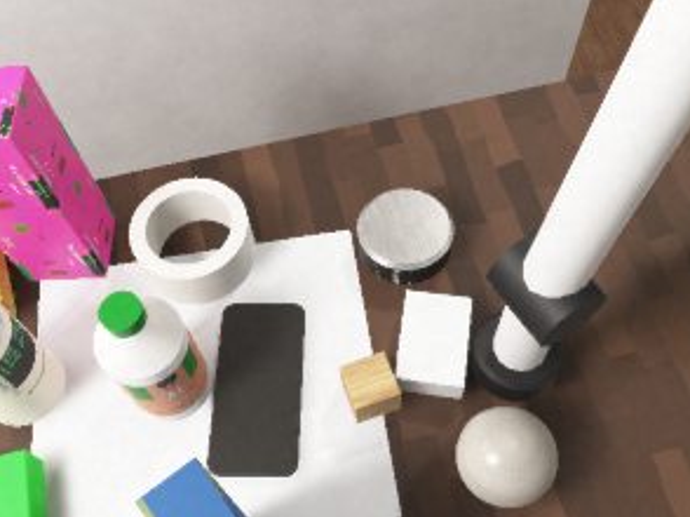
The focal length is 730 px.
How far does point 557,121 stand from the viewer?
73.7cm

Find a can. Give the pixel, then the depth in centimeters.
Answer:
(404, 236), 63.6 centimeters

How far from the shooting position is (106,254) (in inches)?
26.37

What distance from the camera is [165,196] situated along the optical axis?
25.64 inches

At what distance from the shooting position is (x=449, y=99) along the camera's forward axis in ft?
3.79

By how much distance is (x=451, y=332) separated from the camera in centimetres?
59.6

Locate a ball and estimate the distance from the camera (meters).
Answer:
(508, 457), 0.501 meters

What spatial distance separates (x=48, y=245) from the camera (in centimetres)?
61.5

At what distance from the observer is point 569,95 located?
0.75m

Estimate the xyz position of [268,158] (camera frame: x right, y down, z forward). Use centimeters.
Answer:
(-7.6, -9.8, 72.9)

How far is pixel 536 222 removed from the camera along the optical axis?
2.228 ft
